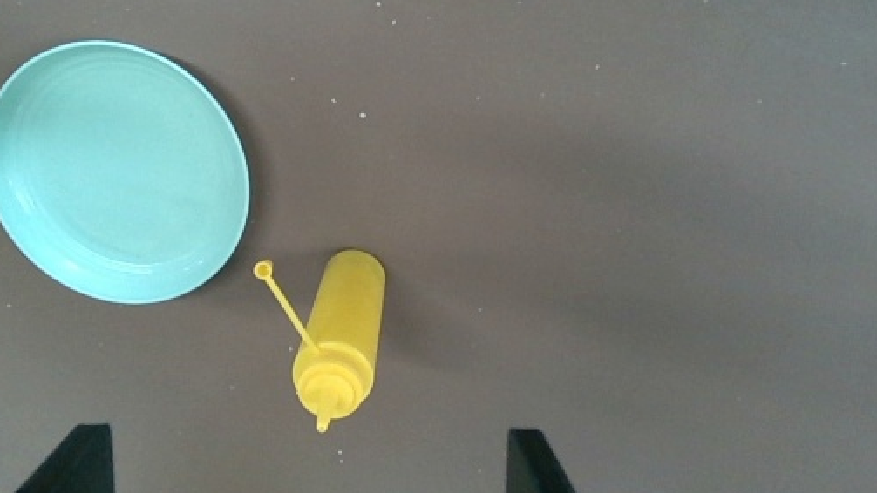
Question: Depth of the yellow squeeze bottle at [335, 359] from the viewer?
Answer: 37.9 cm.

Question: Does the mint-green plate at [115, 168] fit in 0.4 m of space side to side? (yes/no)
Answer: Yes.

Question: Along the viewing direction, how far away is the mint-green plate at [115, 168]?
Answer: Approximately 50.7 cm.

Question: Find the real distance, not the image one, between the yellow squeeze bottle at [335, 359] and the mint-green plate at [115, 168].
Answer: They're about 24.1 cm apart.

